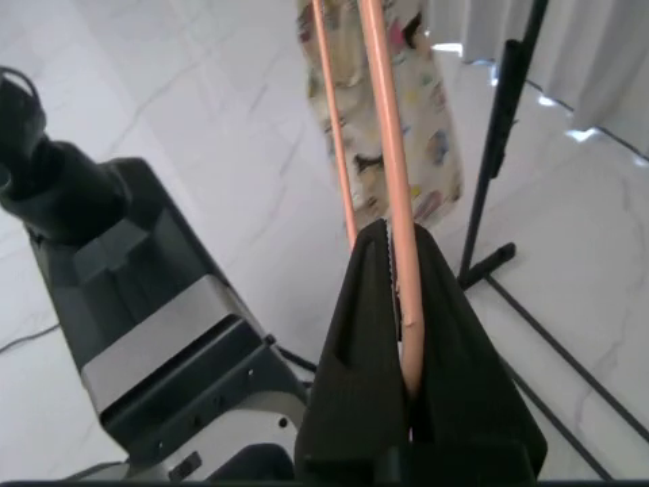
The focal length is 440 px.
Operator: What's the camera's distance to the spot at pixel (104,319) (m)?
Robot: ~0.416 meters
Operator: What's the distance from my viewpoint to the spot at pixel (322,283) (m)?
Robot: ~1.301 meters
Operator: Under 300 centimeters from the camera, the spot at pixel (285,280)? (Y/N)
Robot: Y
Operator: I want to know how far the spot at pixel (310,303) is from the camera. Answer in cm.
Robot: ~127.0 centimeters
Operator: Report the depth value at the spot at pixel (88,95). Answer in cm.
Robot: ~194.2 centimeters
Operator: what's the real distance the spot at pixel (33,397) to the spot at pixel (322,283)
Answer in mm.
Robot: ~834 millimeters
